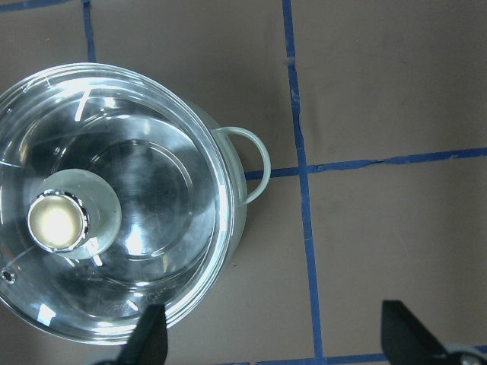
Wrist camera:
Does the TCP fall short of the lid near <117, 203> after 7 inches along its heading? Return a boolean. False
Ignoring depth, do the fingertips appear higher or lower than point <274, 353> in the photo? The fingertips are higher in the photo.
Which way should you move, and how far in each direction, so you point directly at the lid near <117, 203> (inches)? 4.4 inches left and 1.3 inches up, roughly.
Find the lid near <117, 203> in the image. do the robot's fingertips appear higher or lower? The robot's fingertips are lower in the image.
